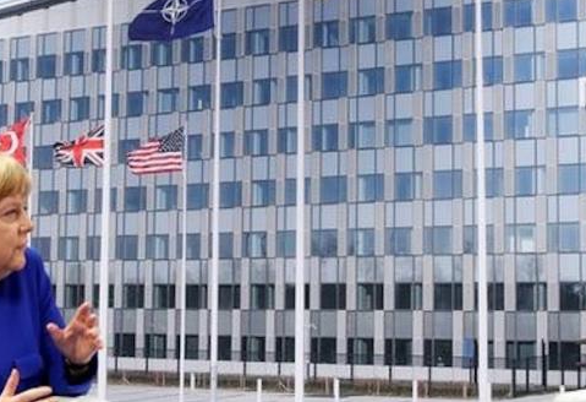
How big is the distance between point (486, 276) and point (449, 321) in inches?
7.8

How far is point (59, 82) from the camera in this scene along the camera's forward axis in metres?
3.87

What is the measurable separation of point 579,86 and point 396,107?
0.62 metres

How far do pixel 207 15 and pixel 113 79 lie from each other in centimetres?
41

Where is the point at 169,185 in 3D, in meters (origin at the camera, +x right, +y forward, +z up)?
(-0.45, 3.86, 0.05)

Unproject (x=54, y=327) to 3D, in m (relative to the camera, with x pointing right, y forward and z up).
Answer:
(-0.51, 2.28, -0.27)

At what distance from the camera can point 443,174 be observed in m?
3.65

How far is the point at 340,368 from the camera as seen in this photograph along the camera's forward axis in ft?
12.1

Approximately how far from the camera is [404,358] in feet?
11.9

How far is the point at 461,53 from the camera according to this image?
146 inches

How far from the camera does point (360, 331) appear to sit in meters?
3.68

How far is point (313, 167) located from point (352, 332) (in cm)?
59

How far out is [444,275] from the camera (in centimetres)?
361

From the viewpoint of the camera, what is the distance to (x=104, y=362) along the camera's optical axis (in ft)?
12.5

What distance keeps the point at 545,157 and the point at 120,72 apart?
1545 millimetres

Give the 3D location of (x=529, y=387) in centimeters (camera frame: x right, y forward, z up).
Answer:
(79, 353, -62)

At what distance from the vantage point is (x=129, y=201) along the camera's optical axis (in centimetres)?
389

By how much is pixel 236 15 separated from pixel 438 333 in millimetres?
1385
